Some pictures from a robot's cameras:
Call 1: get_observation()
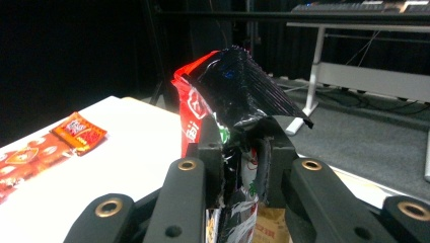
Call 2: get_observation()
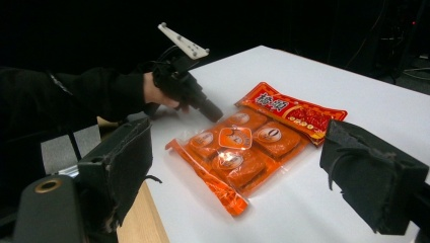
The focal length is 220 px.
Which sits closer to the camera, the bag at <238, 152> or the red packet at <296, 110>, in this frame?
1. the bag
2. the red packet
1
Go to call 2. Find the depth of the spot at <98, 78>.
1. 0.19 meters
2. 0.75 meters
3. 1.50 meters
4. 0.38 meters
4
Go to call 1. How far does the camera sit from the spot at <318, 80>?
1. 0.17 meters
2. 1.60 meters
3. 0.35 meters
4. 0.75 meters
2
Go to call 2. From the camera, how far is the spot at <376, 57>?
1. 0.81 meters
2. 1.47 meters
2
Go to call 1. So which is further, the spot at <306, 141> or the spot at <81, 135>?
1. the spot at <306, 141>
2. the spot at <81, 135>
1
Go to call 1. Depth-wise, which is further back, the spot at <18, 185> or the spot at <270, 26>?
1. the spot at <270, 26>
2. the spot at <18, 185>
1
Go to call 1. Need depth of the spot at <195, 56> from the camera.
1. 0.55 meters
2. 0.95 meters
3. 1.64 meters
3
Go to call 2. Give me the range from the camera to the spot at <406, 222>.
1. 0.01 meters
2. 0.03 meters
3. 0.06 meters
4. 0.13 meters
3
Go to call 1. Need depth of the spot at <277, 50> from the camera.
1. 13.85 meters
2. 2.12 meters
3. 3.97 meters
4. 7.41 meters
2
